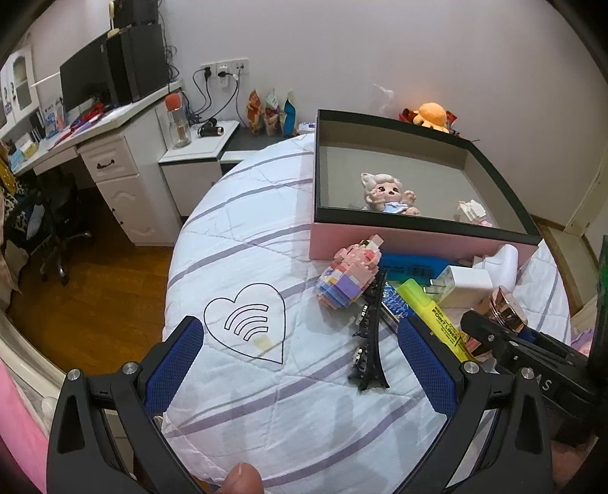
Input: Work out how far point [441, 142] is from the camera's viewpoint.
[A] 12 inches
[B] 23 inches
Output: [A]
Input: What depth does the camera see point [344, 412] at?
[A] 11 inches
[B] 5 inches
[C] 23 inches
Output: [B]
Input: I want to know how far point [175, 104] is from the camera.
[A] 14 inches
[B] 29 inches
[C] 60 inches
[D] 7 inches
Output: [B]
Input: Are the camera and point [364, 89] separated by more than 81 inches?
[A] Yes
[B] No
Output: [B]
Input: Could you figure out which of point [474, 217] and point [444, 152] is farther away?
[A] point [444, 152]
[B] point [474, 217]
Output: [A]
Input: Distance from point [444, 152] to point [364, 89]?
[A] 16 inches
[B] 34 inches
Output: [B]
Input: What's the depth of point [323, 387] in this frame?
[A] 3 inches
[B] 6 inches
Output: [B]
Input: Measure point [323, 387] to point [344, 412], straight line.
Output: 1 inch
